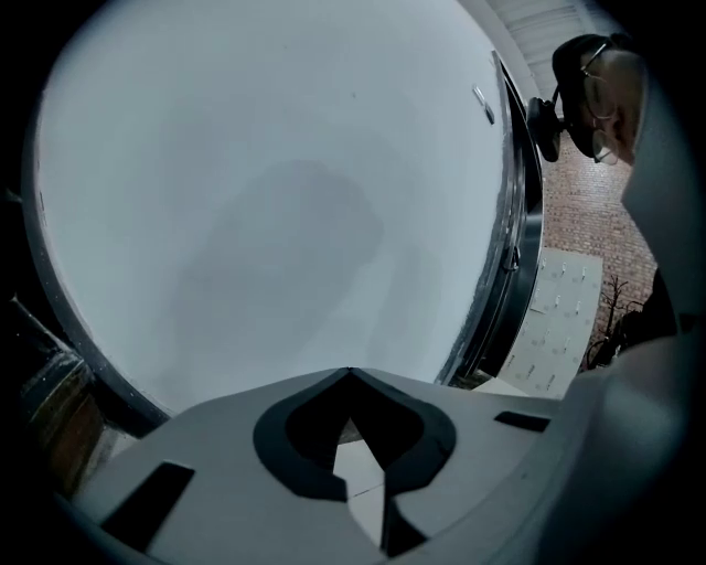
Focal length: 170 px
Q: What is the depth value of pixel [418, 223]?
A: Its depth is about 12.2 in.
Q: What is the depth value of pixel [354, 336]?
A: Its depth is about 11.4 in.
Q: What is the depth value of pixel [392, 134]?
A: Its depth is about 9.6 in.
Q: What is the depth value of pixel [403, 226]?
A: Its depth is about 11.5 in.
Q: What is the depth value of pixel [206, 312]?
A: Its depth is about 6.7 in.
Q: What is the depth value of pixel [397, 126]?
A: Its depth is about 9.6 in.
